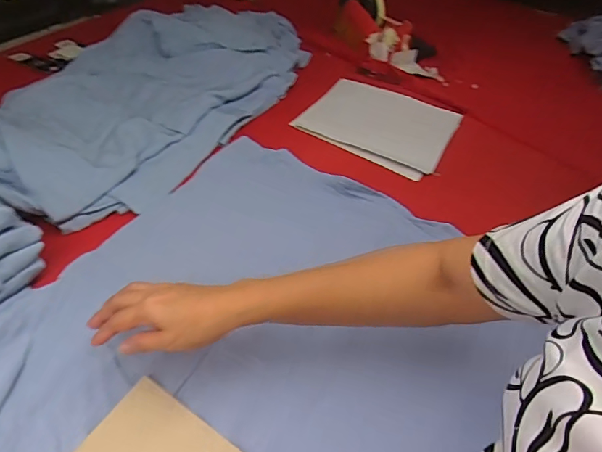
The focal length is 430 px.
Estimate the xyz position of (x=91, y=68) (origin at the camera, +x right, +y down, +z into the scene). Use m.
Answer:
(-0.407, -0.306, 0.841)

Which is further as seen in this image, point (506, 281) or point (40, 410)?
point (40, 410)

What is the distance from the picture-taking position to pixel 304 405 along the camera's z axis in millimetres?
459

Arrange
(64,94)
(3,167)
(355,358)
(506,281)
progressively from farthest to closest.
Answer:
(64,94), (3,167), (355,358), (506,281)

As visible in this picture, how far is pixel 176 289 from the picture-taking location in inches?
16.17

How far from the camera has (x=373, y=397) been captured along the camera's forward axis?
46.9cm

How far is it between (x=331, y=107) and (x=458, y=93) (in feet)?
0.968

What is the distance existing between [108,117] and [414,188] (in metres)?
0.535

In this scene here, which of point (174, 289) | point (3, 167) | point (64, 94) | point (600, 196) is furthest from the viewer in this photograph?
point (64, 94)

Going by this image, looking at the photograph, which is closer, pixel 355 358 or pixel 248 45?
pixel 355 358

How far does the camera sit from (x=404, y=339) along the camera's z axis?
49.6cm

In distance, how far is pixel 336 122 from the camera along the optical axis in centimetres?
83.7

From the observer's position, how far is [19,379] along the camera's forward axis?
452 millimetres

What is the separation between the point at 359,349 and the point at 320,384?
2.31 inches

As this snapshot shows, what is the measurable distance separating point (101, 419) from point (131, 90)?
0.595 m

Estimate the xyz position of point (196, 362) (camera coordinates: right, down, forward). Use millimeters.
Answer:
(-113, 149, 472)

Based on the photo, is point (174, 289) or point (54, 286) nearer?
point (174, 289)

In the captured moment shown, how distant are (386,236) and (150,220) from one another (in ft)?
1.126

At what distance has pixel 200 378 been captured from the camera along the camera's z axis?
1.522ft

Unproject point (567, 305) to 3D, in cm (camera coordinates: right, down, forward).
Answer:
(18.6, 5.5, 30.6)

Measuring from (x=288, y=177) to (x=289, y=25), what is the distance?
21.41 inches

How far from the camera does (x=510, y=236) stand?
0.339 m

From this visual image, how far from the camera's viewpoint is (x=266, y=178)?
2.255ft
